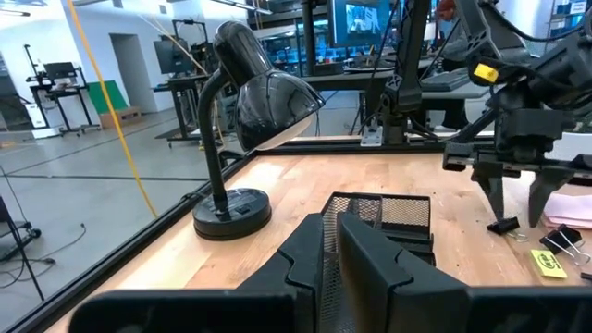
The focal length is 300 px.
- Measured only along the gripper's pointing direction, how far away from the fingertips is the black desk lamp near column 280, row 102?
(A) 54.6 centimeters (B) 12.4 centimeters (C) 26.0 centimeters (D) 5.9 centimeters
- C
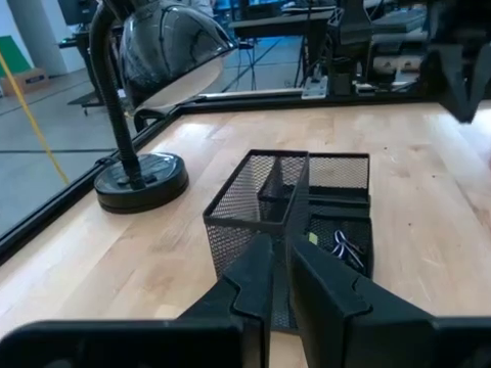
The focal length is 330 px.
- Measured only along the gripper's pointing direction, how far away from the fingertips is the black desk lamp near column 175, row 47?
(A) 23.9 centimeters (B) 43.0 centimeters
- A
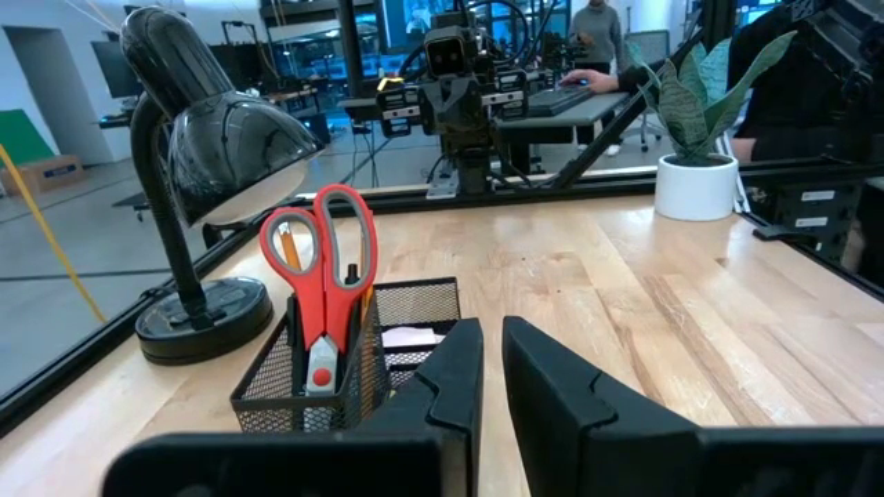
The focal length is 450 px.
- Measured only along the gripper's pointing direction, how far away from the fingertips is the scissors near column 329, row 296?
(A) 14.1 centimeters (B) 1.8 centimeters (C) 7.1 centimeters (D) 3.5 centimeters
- A
